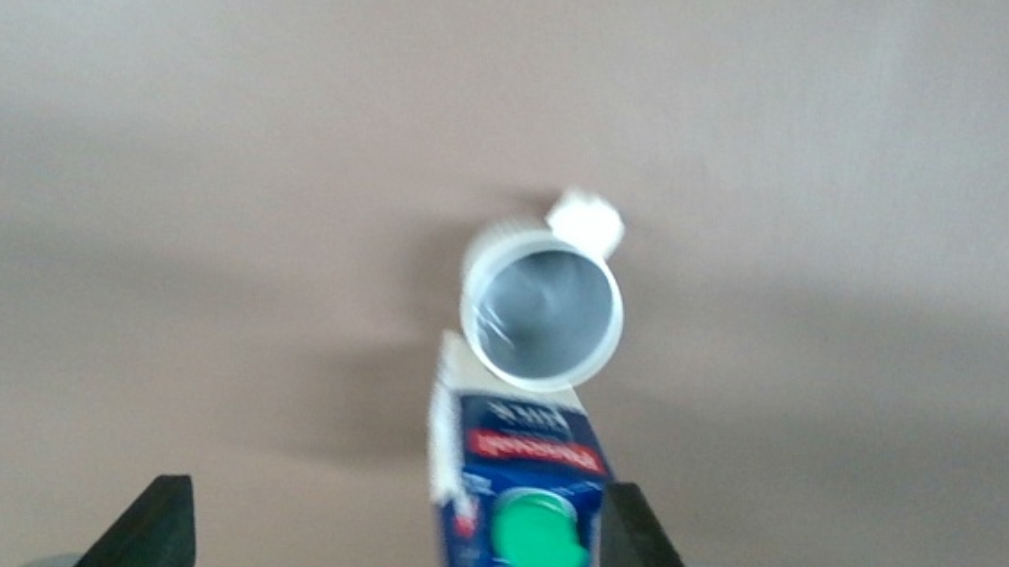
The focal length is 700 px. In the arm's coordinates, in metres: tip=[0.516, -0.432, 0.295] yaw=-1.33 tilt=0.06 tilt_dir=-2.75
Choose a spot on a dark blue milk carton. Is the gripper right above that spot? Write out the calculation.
Dark blue milk carton: at (517, 465)
Where the gripper would land: (422, 284)
Gap right in the picture ≈ 0.043 m
Gap up in the picture ≈ -0.044 m
Picture right, in the arm's axes = (cos(yaw), sin(yaw)) = (cos(-1.33), sin(-1.33)) = (0.238, -0.971)
Picture up, in the arm's axes = (-sin(yaw), cos(yaw)) = (0.971, 0.238)
Move = gap right · picture right + gap up · picture up = 0.043 · (0.238, -0.971) + (-0.044) · (0.971, 0.238) = (-0.032, -0.052) m
Target = tip + move = (0.516, -0.432) + (-0.032, -0.052) = (0.484, -0.484) m
Length of the move = √((-0.032)² + (-0.052)²) = 0.061 m
Lined up (within 0.02 m)? 0.061 ≥ 0.02, so no
